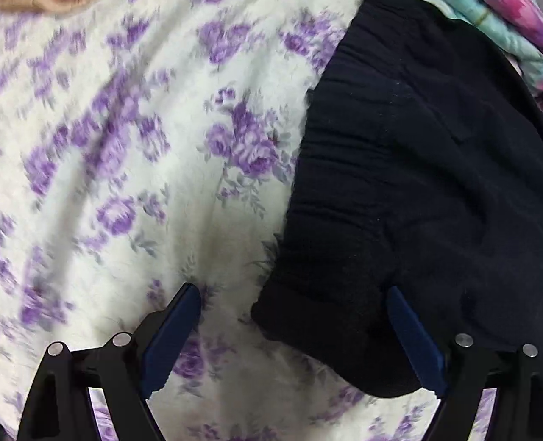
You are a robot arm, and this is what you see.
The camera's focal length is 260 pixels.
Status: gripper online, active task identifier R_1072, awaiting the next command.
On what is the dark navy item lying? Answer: On a white sheet with purple flowers
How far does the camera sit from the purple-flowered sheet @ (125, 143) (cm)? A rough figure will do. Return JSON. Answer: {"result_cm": 11}
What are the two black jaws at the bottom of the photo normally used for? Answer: They are normally used for grasping and holding objects.
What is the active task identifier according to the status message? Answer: R_1072
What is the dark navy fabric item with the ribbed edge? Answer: A piece of clothing
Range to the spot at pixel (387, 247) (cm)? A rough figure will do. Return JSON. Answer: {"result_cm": 13}
